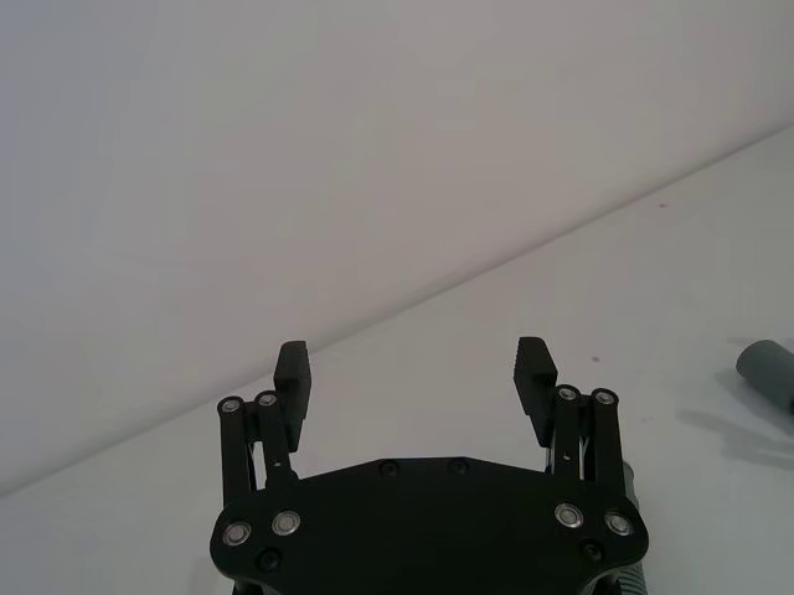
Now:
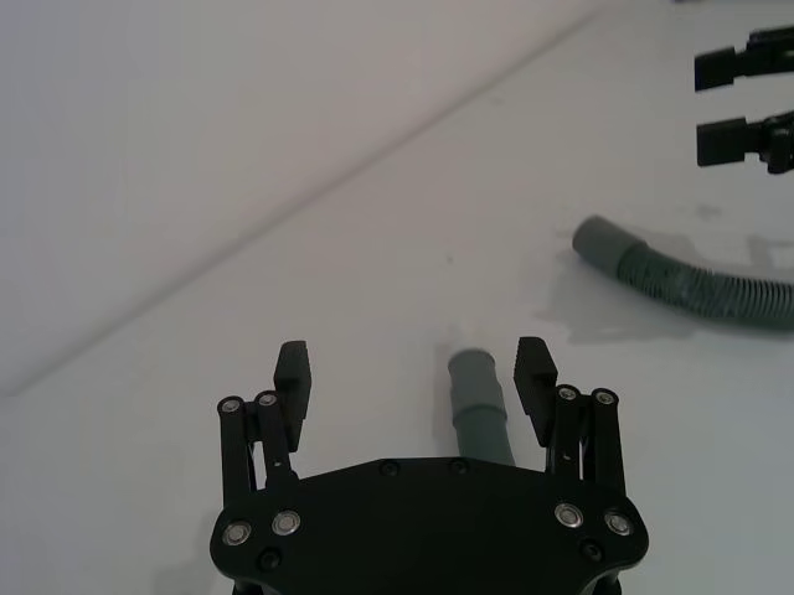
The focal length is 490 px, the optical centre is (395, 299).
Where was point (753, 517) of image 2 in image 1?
out of view
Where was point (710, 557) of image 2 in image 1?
out of view
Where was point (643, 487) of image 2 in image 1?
out of view
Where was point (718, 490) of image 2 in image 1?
out of view
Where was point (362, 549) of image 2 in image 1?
on the gripper
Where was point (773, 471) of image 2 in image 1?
out of view
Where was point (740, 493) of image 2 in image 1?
out of view
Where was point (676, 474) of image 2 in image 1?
out of view
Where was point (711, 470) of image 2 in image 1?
out of view
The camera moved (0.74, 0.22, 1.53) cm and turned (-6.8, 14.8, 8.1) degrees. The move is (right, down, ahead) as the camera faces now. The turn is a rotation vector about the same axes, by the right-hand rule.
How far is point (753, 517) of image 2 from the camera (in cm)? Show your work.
In image 1: out of view, so can't triangulate
Depth by eye ≈ 20.8 cm
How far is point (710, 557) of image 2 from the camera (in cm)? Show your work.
In image 1: out of view, so can't triangulate
Depth by eye ≈ 19.6 cm
